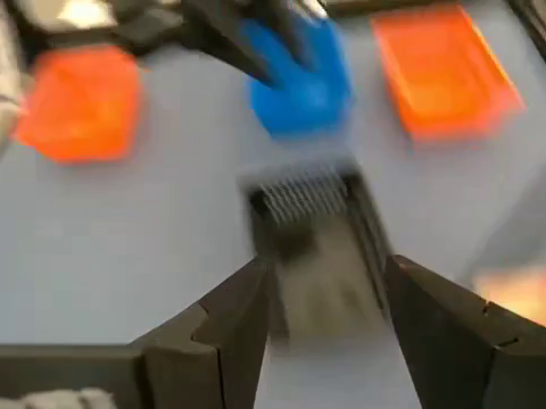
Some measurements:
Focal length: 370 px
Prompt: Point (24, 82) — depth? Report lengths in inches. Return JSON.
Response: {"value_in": 22.9}

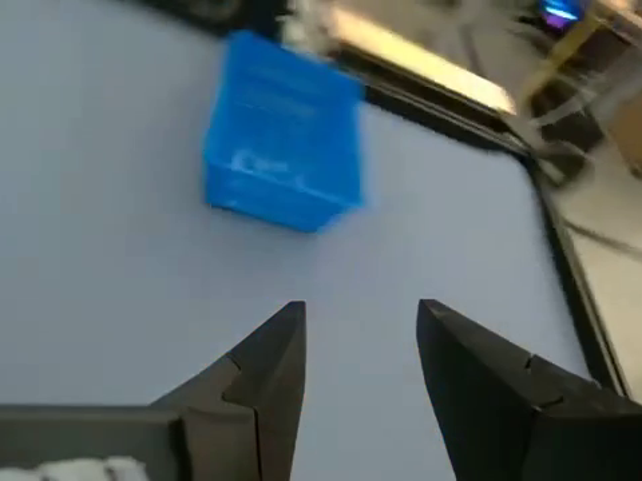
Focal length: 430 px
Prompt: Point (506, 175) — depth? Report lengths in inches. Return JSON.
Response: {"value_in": 21.9}

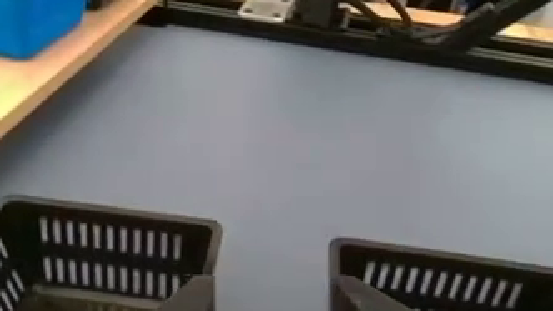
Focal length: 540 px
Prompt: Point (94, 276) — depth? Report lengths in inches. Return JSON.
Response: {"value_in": 10.7}

